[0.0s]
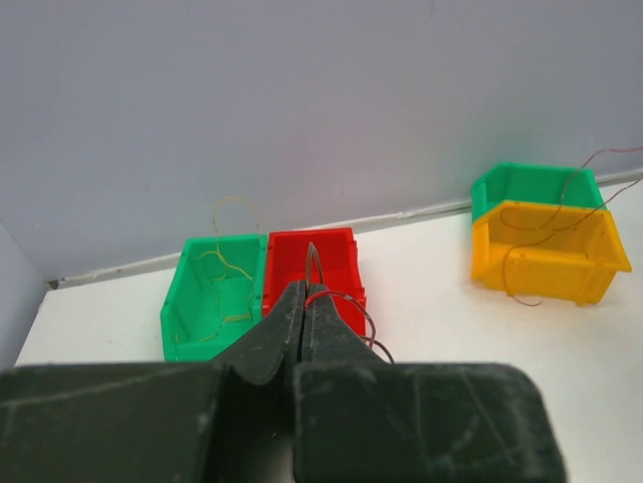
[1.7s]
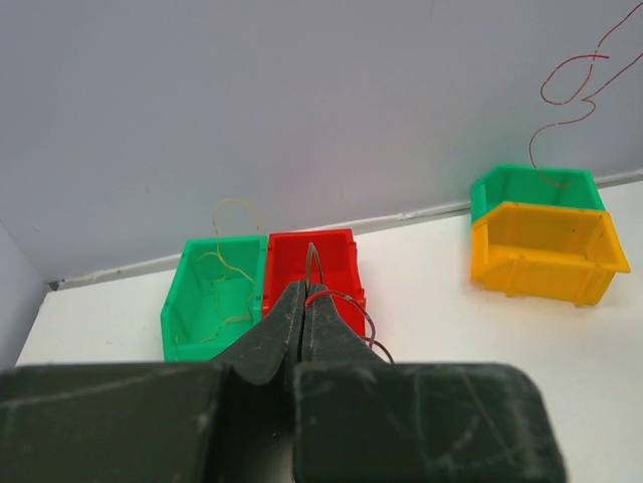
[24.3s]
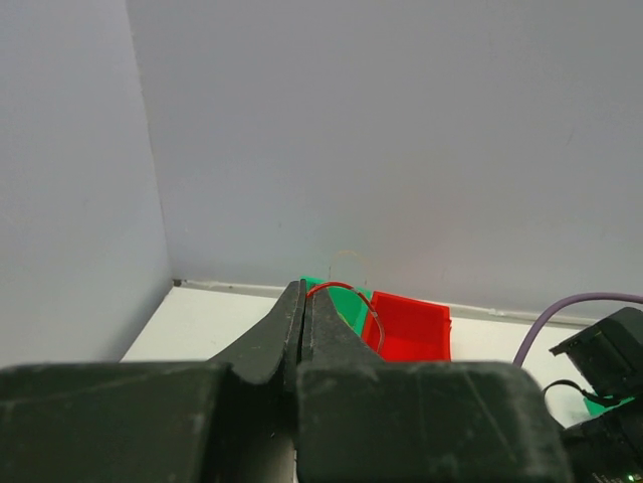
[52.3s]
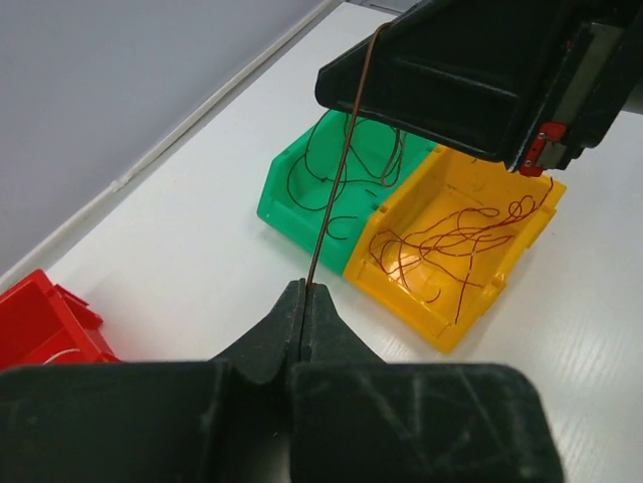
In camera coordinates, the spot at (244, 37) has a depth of 0.598 m.
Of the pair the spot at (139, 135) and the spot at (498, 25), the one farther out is the spot at (139, 135).
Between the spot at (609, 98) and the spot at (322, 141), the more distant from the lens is the spot at (322, 141).
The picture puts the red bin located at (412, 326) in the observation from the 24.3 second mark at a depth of 0.619 m.
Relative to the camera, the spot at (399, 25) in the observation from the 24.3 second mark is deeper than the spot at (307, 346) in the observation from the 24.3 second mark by 0.437 m.
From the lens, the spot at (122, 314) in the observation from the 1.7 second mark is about 0.572 m away.
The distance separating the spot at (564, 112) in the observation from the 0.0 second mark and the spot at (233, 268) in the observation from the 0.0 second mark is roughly 0.610 m.
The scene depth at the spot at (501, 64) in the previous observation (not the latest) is 0.538 m.
